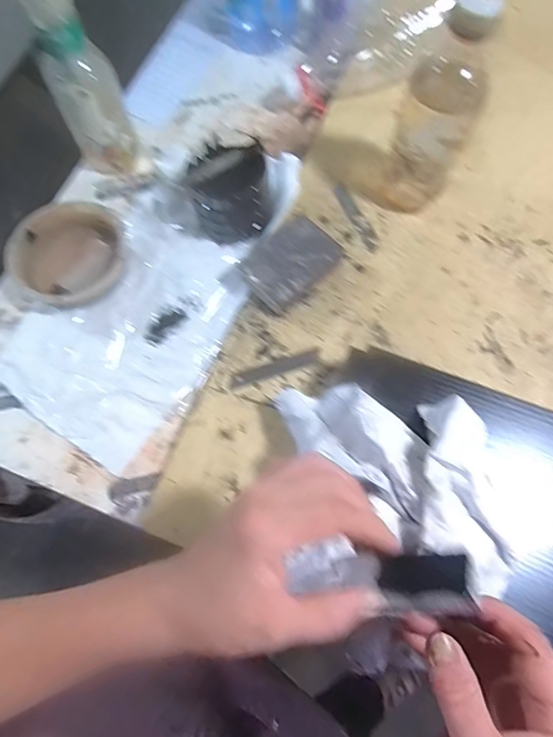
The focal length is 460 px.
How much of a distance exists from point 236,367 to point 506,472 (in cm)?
27.1

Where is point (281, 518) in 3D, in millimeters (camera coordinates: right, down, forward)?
(3, 74, 227)

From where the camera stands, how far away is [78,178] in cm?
59.0

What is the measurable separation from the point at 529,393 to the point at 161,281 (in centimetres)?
41.7

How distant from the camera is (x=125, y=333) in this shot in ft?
1.675

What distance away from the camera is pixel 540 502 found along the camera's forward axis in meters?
0.385

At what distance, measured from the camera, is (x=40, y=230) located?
53.9cm

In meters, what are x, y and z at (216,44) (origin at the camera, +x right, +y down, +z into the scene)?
(-0.087, -0.476, 0.679)

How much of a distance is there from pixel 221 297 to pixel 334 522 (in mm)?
343

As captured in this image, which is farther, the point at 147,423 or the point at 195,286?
the point at 195,286

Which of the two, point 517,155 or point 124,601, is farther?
point 517,155

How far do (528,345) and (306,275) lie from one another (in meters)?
0.246

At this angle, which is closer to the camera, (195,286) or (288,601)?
(288,601)

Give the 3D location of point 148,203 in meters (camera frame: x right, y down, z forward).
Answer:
(-0.157, -0.203, 0.568)

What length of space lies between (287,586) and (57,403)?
0.355 metres

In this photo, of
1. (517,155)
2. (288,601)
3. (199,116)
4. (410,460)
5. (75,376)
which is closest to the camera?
(288,601)

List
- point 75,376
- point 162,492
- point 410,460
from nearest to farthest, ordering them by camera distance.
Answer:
point 410,460, point 162,492, point 75,376

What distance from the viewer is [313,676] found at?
3.813ft

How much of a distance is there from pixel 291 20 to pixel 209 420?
563 mm

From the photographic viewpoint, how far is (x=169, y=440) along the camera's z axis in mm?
473

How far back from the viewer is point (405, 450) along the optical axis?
0.358m

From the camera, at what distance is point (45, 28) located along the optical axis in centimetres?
44.5

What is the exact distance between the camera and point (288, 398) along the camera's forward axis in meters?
0.429
